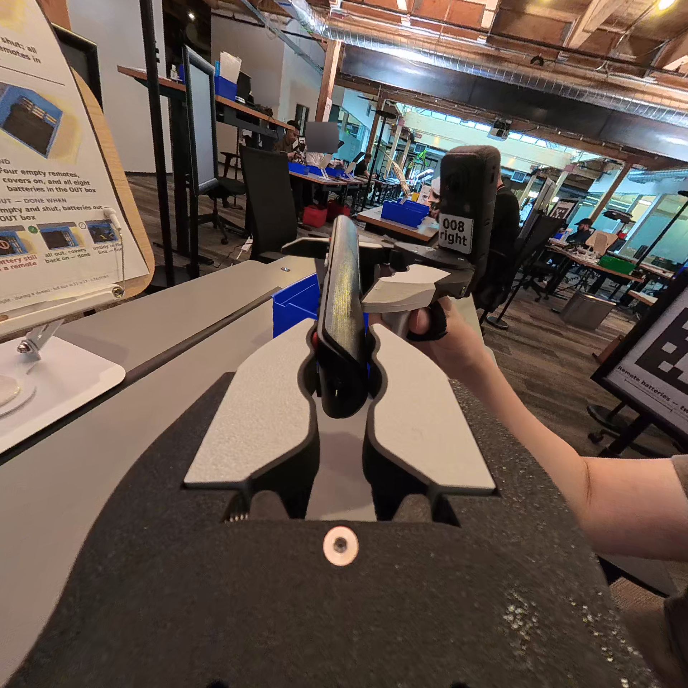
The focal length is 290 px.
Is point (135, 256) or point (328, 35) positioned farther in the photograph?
point (328, 35)

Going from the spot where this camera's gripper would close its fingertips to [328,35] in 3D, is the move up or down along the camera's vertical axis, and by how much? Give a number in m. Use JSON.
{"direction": "up", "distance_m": 5.007}

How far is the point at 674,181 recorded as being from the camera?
490.7 centimetres

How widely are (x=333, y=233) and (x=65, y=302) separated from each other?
27.4cm

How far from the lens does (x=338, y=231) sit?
0.598 ft

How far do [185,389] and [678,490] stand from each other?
1.952 ft

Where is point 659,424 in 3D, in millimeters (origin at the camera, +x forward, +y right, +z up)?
(643, 702, -180)

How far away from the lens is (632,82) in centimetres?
386.0

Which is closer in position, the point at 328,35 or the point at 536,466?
the point at 536,466

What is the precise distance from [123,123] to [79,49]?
5.01m

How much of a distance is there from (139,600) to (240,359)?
47.3 centimetres

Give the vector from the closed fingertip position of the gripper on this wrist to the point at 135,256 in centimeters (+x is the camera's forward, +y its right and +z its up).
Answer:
(20.4, -25.1, 9.7)

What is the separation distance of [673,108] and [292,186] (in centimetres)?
521.8

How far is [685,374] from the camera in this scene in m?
0.60

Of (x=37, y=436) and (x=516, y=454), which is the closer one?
(x=516, y=454)

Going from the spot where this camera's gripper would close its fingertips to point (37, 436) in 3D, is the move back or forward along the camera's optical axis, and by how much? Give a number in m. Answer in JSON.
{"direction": "forward", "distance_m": 0.161}

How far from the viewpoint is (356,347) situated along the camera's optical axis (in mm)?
115

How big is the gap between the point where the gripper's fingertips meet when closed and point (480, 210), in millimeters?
172

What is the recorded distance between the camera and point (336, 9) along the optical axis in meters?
4.64

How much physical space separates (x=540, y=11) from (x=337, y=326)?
21.072 feet

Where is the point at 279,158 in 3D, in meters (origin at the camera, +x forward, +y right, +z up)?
(1.453, -0.324, 0.933)

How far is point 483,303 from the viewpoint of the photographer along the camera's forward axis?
198.0cm

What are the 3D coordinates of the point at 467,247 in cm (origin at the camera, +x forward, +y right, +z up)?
(25.5, 10.9, 8.5)

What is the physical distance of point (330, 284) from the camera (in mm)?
134

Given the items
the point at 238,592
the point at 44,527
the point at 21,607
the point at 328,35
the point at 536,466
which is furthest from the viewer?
the point at 328,35

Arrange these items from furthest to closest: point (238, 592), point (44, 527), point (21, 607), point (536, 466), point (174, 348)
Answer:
point (174, 348), point (44, 527), point (21, 607), point (536, 466), point (238, 592)

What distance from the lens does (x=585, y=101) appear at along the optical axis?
425.8 centimetres
